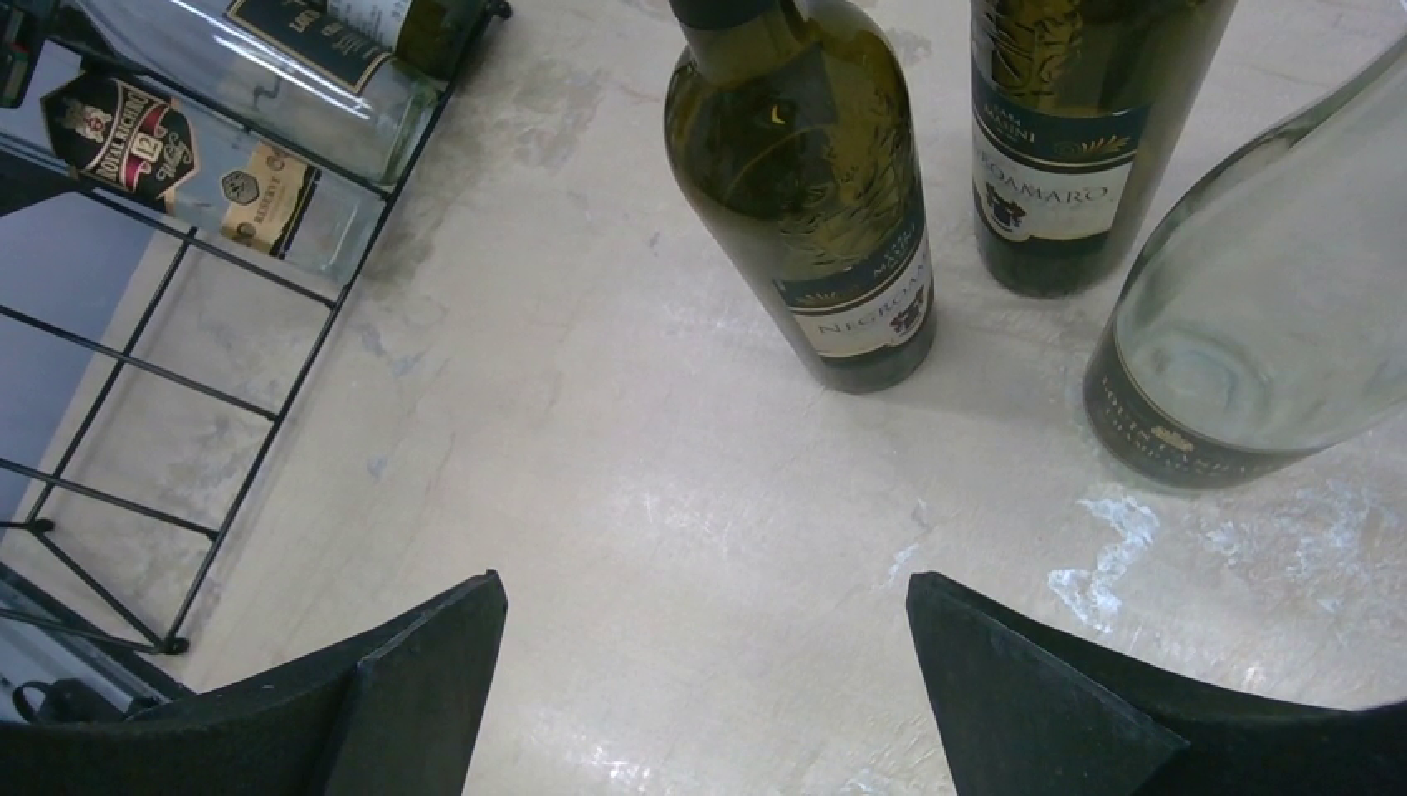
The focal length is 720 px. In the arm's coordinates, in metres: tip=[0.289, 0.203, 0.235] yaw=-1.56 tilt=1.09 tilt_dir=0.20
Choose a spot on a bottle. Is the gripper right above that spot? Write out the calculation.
Bottle: at (788, 123)
Spot straight below the gripper: (866, 618)
Offset right in the image ≈ 0.020 m, after correcting for the viewing angle (in raw pixels, the point is left of the landing spot)
Offset up in the image ≈ 0.116 m
Image right, in the arm's axes = (cos(yaw), sin(yaw)) = (cos(-1.56), sin(-1.56)) = (0.011, -1.000)
Image up, in the arm's axes = (-sin(yaw), cos(yaw)) = (1.000, 0.011)
Move = offset right × image right + offset up × image up = 0.020 × (0.011, -1.000) + 0.116 × (1.000, 0.011) = (0.116, -0.019) m
New position = tip + move = (0.289, 0.203) + (0.116, -0.019) = (0.405, 0.184) m
Length of the move = √(0.116² + (-0.019)²) = 0.118 m
Lined up (within 0.02 m)? 0.118 ≥ 0.02, so no
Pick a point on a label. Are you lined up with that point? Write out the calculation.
Label: at (271, 186)
Spot straight below the gripper: (866, 618)
Offset right in the image ≈ -0.335 m
Offset up in the image ≈ 0.264 m
Image right, in the arm's axes = (cos(yaw), sin(yaw)) = (cos(-1.56), sin(-1.56)) = (0.011, -1.000)
Image up, in the arm's axes = (-sin(yaw), cos(yaw)) = (1.000, 0.011)
Move = offset right × image right + offset up × image up = -0.335 × (0.011, -1.000) + 0.264 × (1.000, 0.011) = (0.260, 0.338) m
New position = tip + move = (0.289, 0.203) + (0.260, 0.338) = (0.549, 0.541) m
Length of the move = √(0.260² + 0.338²) = 0.426 m
Lined up (within 0.02 m)? 0.426 ≥ 0.02, so no
